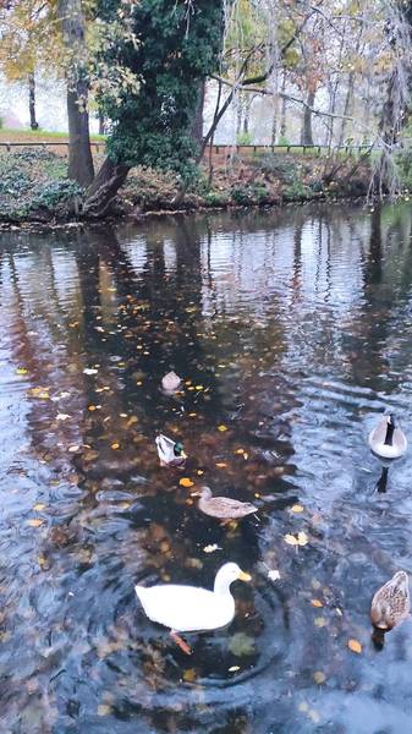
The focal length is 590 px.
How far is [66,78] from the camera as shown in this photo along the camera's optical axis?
15641 millimetres

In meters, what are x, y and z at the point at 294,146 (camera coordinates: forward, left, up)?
(37.12, -5.55, 13.91)

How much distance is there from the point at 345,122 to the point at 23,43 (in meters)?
10.5

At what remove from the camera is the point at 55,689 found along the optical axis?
312cm

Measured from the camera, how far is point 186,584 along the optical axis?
3.83 meters

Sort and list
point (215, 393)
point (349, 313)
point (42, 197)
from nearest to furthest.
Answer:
point (215, 393) → point (349, 313) → point (42, 197)

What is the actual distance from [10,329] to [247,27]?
11.8 meters

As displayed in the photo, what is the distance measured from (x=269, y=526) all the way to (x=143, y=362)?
365 cm

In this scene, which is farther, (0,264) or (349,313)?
(0,264)

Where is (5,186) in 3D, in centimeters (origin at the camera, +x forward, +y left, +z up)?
(2055, 699, 629)

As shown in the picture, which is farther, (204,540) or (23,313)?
(23,313)

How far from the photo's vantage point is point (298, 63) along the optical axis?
21.8 meters

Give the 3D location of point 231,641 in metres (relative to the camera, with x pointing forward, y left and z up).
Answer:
(3.40, -0.15, -1.58)

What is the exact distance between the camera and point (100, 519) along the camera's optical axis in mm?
4426

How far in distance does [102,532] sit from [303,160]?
31925 millimetres

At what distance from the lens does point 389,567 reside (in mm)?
3932

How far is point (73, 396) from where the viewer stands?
21.3 ft

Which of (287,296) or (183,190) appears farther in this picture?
(183,190)

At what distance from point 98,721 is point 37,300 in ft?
28.0

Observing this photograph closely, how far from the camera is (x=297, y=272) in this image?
1262 centimetres

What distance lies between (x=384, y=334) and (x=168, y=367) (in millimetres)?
3233

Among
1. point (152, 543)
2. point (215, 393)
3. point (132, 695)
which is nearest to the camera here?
point (132, 695)

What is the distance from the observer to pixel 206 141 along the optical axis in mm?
23047
